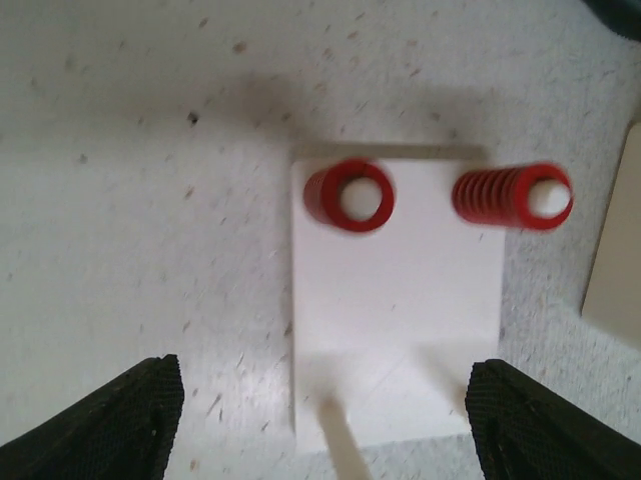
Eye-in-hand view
Which sits closer to the camera, the spot at column 402, row 444 or the spot at column 396, row 194, in this frame?
[A] the spot at column 402, row 444
[B] the spot at column 396, row 194
Answer: B
Between the spot at column 285, row 452 and the spot at column 541, row 186, what's closest to the camera?
[A] the spot at column 285, row 452
[B] the spot at column 541, row 186
Answer: B
In this picture, how far from the camera is the spot at column 183, row 235?
[A] 0.335m
[B] 0.200m
[C] 0.561m
[D] 0.120m
Answer: B
distance camera the spot at column 436, row 342
[A] 0.107m
[B] 0.220m
Answer: B
the depth at the spot at column 203, row 143?
[A] 0.197m
[B] 0.430m
[C] 0.291m
Answer: A
